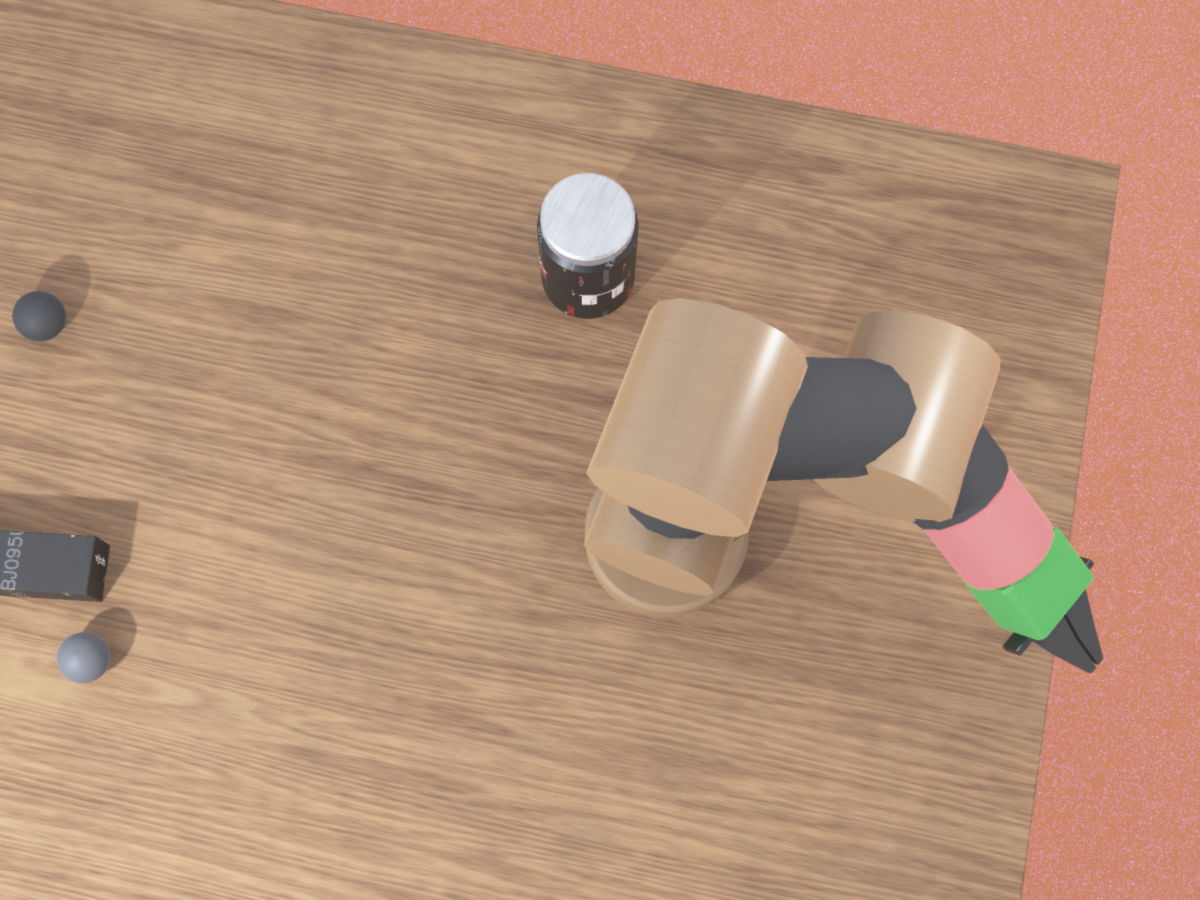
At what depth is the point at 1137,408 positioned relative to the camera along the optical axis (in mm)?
2239

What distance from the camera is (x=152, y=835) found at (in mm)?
1192

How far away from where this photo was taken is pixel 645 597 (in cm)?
120.8

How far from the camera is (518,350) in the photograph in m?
1.30

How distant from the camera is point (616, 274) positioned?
1218 millimetres

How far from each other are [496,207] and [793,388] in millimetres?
511

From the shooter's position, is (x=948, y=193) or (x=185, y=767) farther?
(x=948, y=193)

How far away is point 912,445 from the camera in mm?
964

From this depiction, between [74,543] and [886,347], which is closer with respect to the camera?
[886,347]

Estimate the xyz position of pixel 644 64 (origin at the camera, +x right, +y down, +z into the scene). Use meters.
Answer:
(0.070, -0.603, 2.379)

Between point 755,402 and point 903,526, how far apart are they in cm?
43.3

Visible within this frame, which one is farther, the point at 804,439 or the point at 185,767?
the point at 185,767

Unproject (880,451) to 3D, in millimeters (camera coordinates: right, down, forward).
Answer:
(177, 1, 960)

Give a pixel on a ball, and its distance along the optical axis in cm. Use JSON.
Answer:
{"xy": [39, 316], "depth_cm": 126.0}

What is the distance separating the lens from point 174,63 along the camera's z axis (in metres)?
1.36

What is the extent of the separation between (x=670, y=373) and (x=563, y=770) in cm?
45.6

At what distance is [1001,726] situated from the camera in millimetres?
1218

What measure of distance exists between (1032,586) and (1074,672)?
116.7 centimetres
